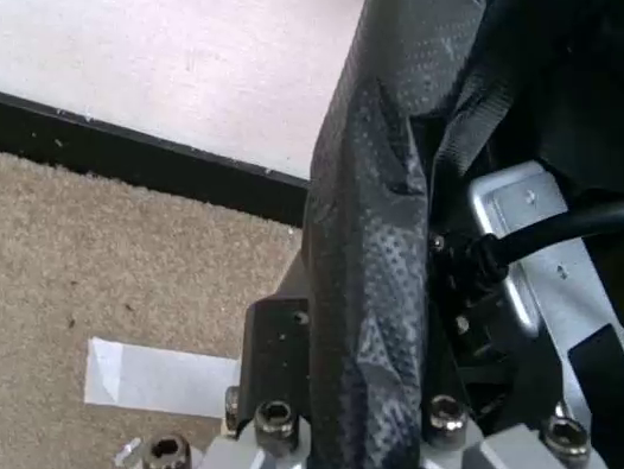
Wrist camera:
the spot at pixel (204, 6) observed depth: 47.6 cm
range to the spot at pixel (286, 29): 49.8 cm
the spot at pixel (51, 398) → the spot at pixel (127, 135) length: 20.7 cm
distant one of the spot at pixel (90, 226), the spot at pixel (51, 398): The spot at pixel (90, 226)
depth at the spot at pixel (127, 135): 58.0 cm
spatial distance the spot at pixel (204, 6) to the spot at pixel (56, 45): 13.6 cm
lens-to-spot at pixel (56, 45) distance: 49.3 cm
